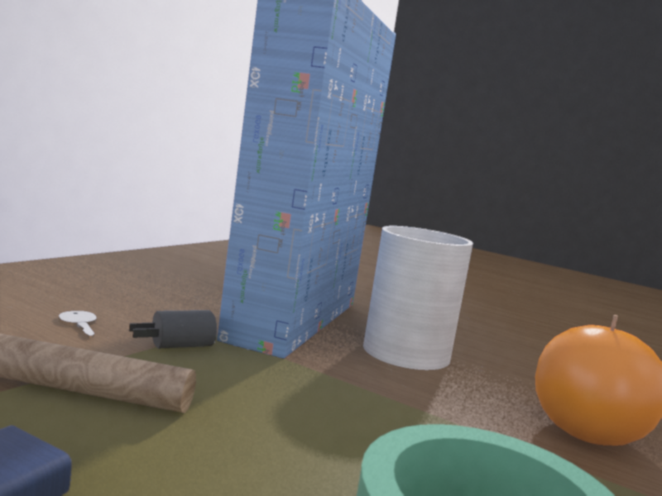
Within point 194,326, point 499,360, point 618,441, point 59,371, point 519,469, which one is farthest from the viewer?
point 499,360

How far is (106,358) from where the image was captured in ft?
1.142

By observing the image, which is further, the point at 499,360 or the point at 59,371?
the point at 499,360

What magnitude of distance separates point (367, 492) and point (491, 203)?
0.991 meters

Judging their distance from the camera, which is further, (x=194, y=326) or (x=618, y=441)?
(x=194, y=326)

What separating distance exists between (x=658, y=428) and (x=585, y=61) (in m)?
0.788

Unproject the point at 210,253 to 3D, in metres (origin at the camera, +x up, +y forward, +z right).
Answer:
(-0.007, 0.782, -0.155)

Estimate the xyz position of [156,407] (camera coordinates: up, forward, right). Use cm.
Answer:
(-9.3, 35.2, -10.1)

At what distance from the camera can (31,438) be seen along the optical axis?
0.266m

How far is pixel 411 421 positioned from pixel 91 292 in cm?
32.3

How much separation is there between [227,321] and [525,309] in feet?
1.351

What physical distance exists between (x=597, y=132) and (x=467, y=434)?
0.915 meters

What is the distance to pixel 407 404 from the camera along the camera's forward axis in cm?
40.8

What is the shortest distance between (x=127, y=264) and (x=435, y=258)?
367 mm

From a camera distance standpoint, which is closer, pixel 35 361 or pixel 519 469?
pixel 519 469

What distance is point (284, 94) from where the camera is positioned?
1.408 ft

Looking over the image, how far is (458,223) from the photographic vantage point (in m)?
1.182

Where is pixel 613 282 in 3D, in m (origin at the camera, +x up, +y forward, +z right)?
(-0.058, 1.020, 0.476)

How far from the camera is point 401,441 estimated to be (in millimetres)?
253

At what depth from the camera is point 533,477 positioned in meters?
0.256

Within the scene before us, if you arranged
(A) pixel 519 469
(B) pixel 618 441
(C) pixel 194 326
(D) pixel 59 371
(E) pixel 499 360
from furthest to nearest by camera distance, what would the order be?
(E) pixel 499 360, (C) pixel 194 326, (B) pixel 618 441, (D) pixel 59 371, (A) pixel 519 469

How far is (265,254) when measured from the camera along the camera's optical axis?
1.475ft

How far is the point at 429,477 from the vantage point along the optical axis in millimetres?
264
